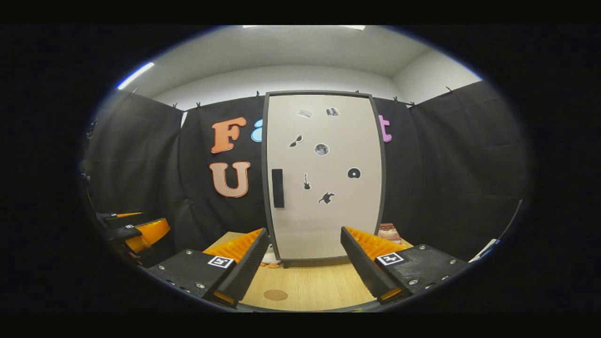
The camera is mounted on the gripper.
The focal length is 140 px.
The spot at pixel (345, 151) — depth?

16.7 in

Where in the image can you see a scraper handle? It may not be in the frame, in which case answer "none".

none

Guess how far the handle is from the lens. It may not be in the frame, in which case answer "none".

17.3 in

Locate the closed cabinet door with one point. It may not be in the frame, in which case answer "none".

(329, 211)

